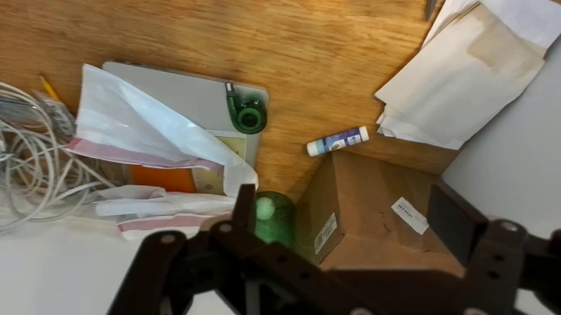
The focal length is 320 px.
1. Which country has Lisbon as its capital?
Portugal
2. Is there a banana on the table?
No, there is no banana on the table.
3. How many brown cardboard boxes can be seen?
There is one brown cardboard box.
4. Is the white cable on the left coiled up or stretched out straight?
The white cable is coiled up in loops.
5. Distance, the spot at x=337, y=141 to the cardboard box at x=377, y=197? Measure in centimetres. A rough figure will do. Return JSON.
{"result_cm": 10}
